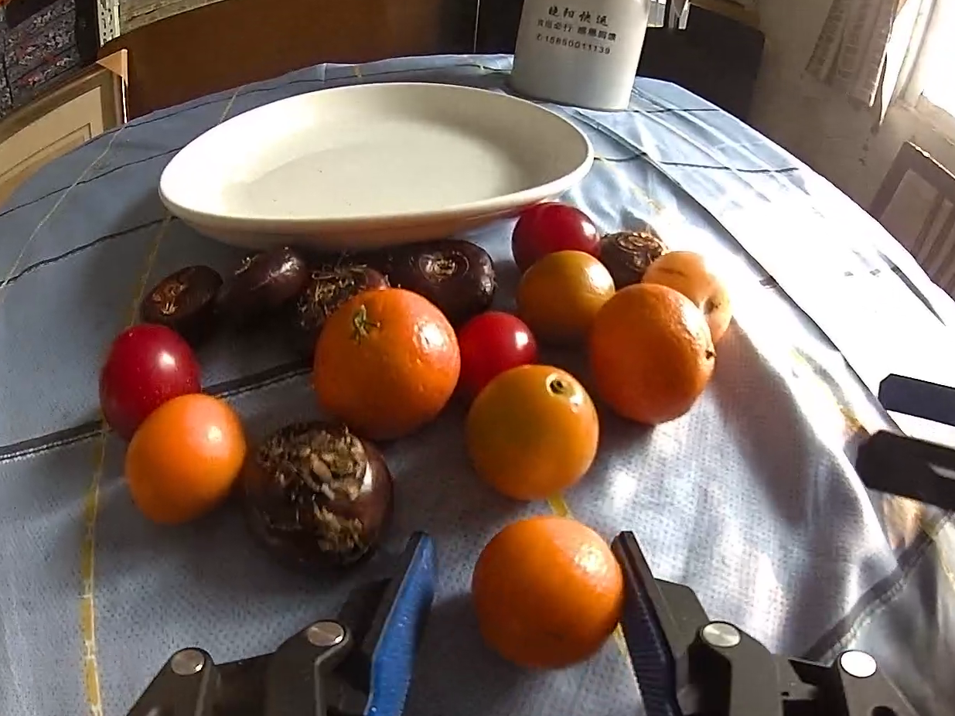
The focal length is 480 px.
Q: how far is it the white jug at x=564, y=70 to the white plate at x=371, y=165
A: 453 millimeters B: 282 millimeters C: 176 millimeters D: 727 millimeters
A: B
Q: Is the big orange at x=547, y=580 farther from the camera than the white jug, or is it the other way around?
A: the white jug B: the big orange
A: A
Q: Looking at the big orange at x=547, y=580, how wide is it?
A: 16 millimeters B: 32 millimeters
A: B
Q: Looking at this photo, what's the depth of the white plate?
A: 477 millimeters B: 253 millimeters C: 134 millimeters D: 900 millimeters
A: B
